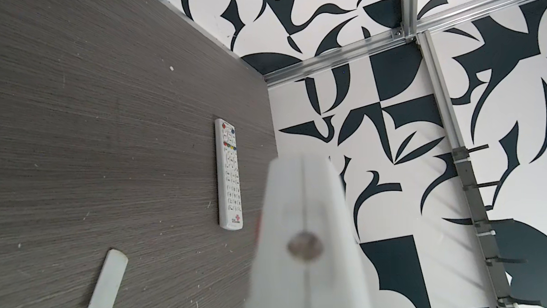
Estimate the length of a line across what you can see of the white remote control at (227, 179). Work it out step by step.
Actual size ≈ 18.3 cm
Opposite edges: (224, 121), (231, 229)
Size in pixels = sqrt((231 - 224)^2 + (229 - 121)^2) = 108 px
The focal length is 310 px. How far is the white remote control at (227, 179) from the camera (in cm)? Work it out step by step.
Distance from the camera = focal length * actual size / size in pixels = 310 * 18.3 / 108 = 52.5 cm
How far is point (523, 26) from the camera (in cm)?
75.3
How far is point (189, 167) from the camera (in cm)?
47.2
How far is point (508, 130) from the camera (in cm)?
72.6
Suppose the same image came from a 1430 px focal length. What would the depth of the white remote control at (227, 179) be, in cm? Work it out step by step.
Distance from the camera = focal length * actual size / size in pixels = 1430 * 18.3 / 108 = 242.3 cm
